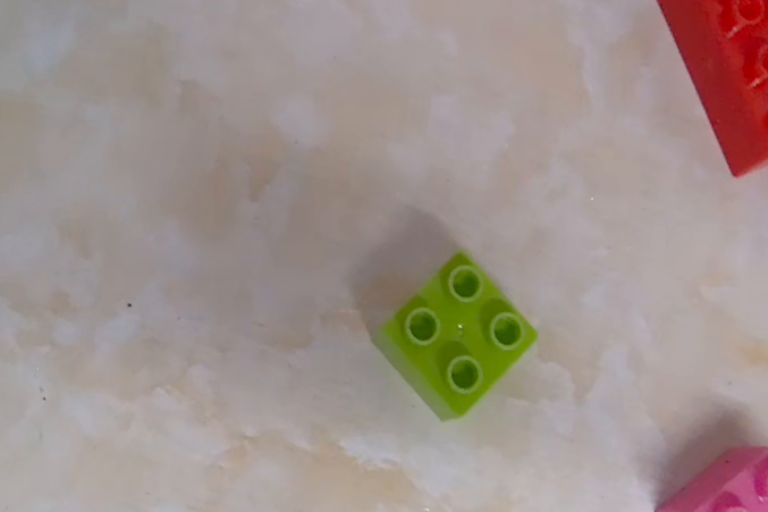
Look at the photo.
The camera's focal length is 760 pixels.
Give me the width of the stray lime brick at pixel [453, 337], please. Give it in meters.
Approx. 0.034 m.

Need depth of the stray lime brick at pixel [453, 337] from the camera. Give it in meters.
Approx. 0.203 m.

